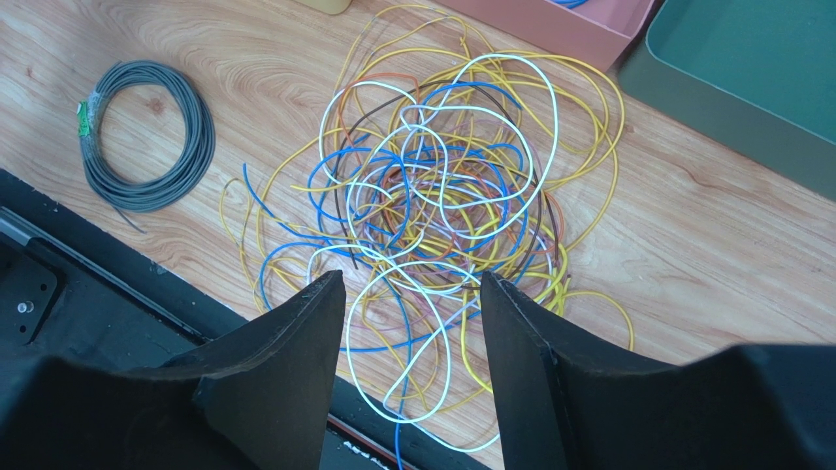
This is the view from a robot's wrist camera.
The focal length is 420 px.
Prompt: If this photo were printed on thin paper, held up to a light and viewed from the back, on which side would the neat dark grey coil be: right or left?
Response: right

Prompt: If a tool sits on the right side of the neat dark grey coil in the camera's view and pushes it sideways, will the neat dark grey coil move away from the gripper?
Response: yes

Prompt: If the robot turns its camera a little to the right, does the green tray at [729, 67] move toward the middle of the view?
Response: yes

